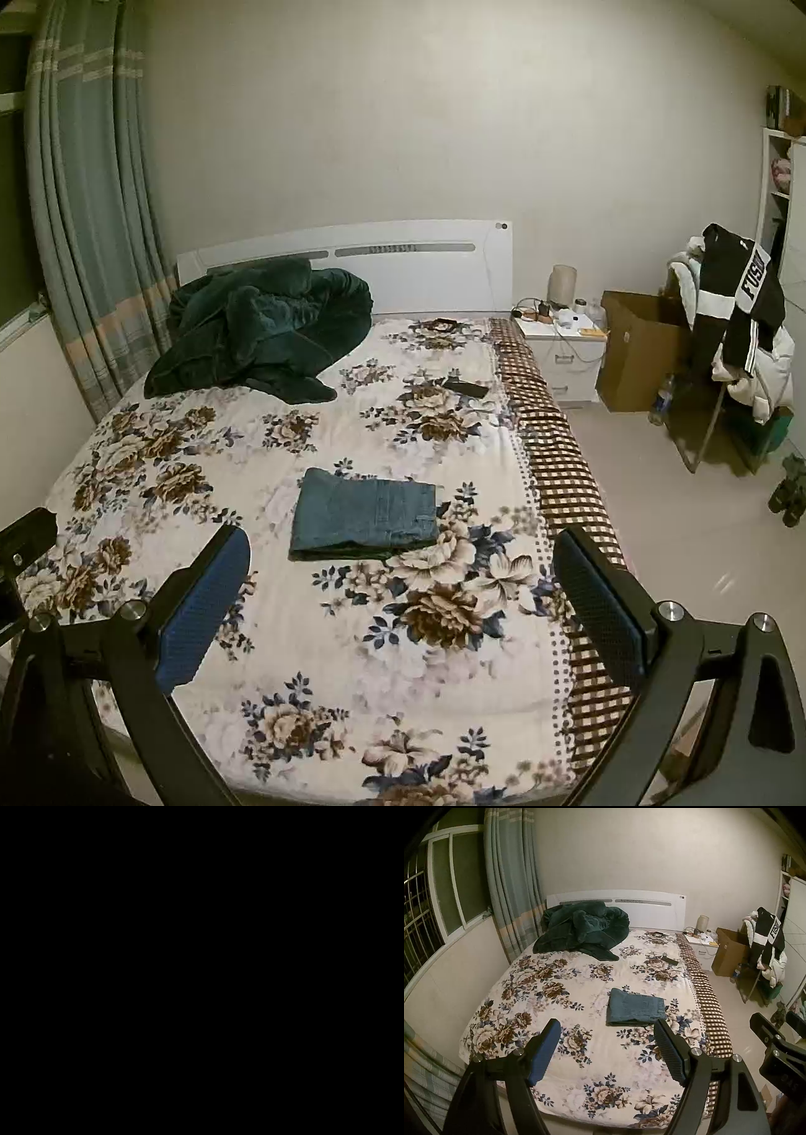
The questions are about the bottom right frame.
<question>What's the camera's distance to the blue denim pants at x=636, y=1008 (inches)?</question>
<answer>around 32.6 in</answer>
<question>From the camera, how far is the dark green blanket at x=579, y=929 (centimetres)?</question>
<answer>around 135.2 cm</answer>
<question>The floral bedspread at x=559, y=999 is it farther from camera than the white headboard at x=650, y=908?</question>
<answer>no</answer>
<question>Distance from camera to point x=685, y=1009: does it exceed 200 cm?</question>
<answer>no</answer>
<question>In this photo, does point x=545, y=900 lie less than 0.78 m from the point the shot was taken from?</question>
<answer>no</answer>
